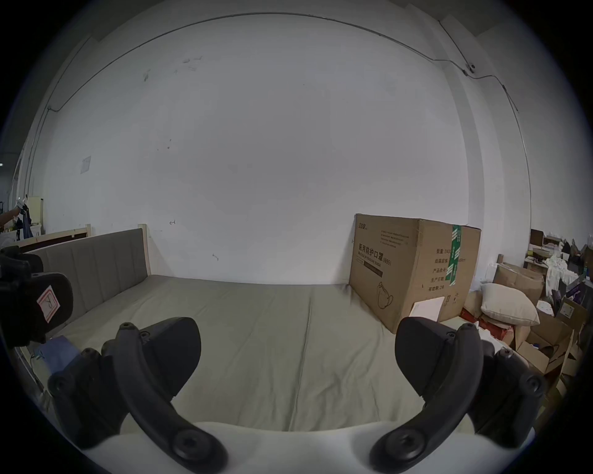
The distance of the surface at (205, 373) from the surface at (237, 118) is about 1334 mm.
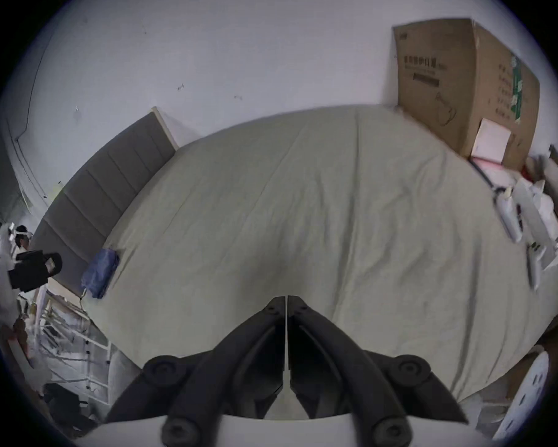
The distance of the surface at (221, 123) from the surface at (361, 233) is about 1086 mm.
